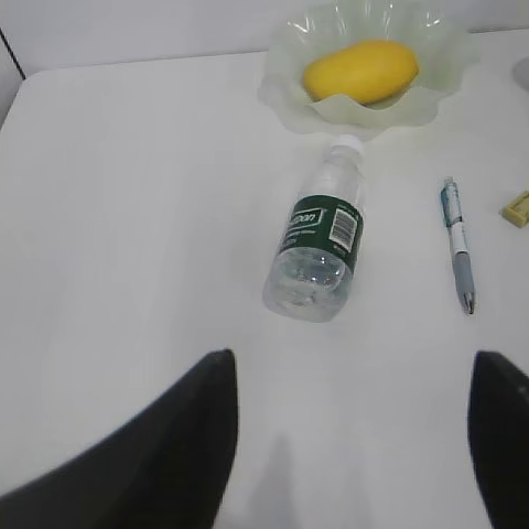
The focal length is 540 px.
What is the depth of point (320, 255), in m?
0.374
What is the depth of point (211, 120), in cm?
56.4
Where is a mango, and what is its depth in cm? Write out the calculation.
Pixel: (369, 71)
Edges: (310, 95), (412, 53)
Size in the image = √((412 − 310)² + (95 − 53)²) = 110 px
Real size ≈ 11.2 cm
Distance from the camera = focal length × real size ÷ size in the image = 540 × 11.2 ÷ 110 = 55.0 cm
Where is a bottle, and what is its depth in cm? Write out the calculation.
Pixel: (309, 283)
Edges: (291, 216), (359, 240)
Size in the image = √((359 − 291)² + (240 − 216)²) = 72 px
Real size ≈ 5.4 cm
Distance from the camera = focal length × real size ÷ size in the image = 540 × 5.4 ÷ 72 = 40.5 cm
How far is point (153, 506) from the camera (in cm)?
7.4
